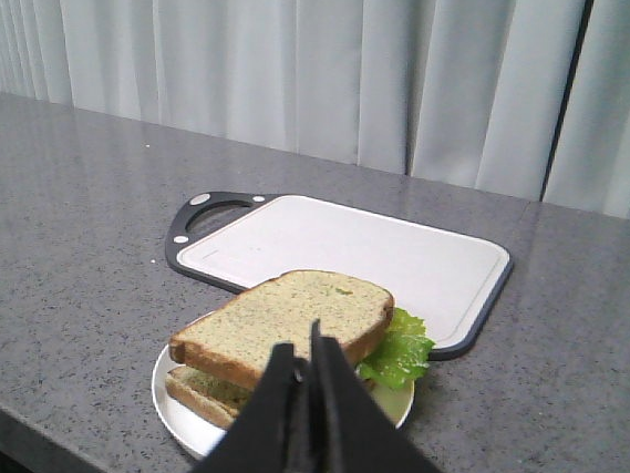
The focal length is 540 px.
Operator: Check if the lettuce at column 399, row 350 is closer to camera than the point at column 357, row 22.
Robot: yes
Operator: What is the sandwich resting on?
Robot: The sandwich is resting on a round white plate.
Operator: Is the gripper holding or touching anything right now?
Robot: Its dark tips are in front of the food and don't appear to be holding anything, though it's hard to tell if they are touching it.
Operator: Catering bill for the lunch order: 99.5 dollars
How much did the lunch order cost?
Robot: 99.5 dollars
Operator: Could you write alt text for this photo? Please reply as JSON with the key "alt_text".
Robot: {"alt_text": "A sandwich with lettuce on a white plate, in front of a white cutting board with dark grey edges, on a dark speckled countertop."}
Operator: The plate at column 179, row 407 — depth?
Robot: 371mm
